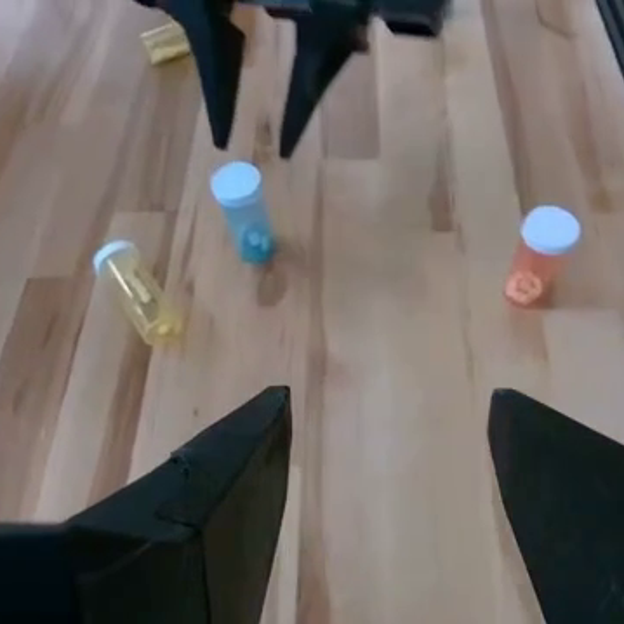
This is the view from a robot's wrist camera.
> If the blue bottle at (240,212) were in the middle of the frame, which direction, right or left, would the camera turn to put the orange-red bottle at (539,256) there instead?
Right.
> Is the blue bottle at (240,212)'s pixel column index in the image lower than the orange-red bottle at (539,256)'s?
Yes.
